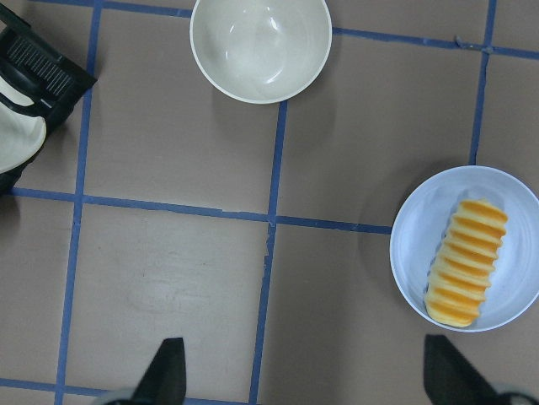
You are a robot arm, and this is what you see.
From the fingertips, how far forward (along the gripper axis) is the bread? -> 0.29 meters
How far must I push the gripper forward so the fingertips line up with the plate at (422, 221)? -> 0.33 meters
What is the lateral distance, with direction, from the gripper tips to the bread? -> 0.20 meters right
Before grasping the plate at (422, 221), should you move the gripper right? Yes or no? -> yes
